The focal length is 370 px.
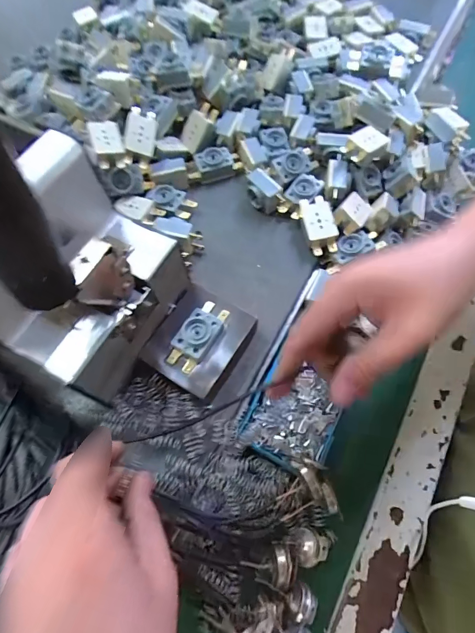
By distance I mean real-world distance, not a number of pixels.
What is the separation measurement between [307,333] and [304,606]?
18.9cm

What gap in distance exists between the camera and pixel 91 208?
0.261 meters

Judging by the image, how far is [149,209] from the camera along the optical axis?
362 mm

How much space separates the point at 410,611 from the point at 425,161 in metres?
0.433

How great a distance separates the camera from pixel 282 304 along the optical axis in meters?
0.345

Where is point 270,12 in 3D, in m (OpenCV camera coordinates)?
(0.041, -0.379, 0.460)

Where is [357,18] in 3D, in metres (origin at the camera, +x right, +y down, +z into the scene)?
(0.152, -0.379, 0.469)

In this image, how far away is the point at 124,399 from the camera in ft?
0.971

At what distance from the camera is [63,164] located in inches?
9.03

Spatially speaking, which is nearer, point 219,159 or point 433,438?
point 433,438

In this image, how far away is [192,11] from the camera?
0.442 meters

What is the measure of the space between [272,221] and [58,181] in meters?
0.206

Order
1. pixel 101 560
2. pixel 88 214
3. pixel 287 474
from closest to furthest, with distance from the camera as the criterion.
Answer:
1. pixel 101 560
2. pixel 88 214
3. pixel 287 474

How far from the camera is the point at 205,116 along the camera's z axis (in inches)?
15.26

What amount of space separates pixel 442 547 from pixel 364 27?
0.579 metres

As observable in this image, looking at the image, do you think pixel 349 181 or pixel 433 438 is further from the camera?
pixel 349 181

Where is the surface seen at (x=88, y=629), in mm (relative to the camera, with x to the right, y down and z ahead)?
(-60, 126, 148)

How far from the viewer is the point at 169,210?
0.364 meters

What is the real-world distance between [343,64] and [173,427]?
438mm

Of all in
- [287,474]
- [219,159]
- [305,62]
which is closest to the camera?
[287,474]

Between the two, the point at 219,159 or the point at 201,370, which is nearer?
the point at 201,370

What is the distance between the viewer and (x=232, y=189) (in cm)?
39.0

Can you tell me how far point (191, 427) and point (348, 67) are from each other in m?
0.429
